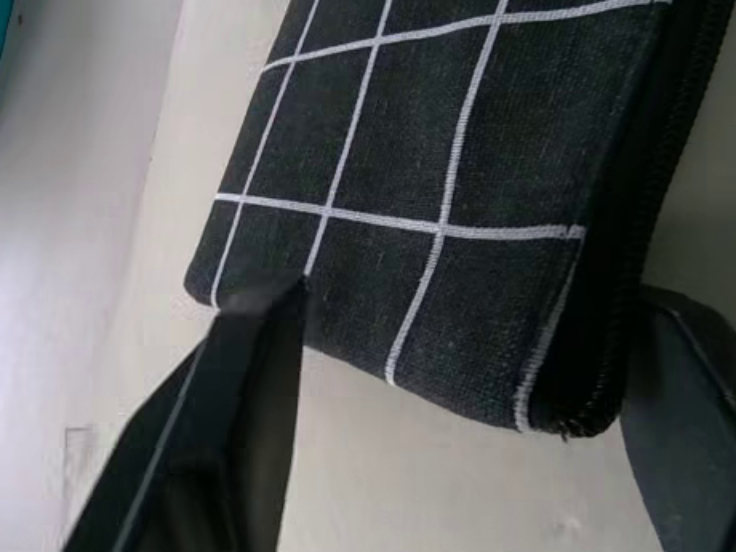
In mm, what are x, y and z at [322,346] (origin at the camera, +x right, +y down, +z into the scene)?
(-9, 14, 130)

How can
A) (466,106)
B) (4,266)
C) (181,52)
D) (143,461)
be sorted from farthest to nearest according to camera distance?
(4,266), (181,52), (466,106), (143,461)

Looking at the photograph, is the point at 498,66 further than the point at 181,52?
No

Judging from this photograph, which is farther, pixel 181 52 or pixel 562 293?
pixel 181 52

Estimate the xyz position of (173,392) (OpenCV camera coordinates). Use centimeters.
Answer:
(-2.1, 1.3, 7.0)

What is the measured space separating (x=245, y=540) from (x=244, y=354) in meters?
0.020

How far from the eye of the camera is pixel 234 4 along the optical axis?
23.1 cm

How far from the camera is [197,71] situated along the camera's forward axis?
9.34 inches

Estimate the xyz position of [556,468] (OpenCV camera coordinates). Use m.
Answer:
(0.029, 0.030, 0.097)

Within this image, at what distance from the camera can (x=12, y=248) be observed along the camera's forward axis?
1.107ft

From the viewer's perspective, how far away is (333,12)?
6.19 inches

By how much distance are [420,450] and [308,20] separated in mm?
115

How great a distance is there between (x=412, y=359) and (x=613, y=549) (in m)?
0.042

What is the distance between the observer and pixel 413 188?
0.384 feet

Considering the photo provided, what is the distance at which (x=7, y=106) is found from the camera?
1.436ft

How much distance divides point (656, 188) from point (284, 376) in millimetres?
62

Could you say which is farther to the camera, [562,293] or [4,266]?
[4,266]

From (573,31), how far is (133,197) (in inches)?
7.58

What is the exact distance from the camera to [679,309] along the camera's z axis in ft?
0.272

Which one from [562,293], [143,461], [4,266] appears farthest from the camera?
[4,266]

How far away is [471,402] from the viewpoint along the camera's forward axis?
9.5 cm

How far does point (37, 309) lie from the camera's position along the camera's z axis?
28.5cm
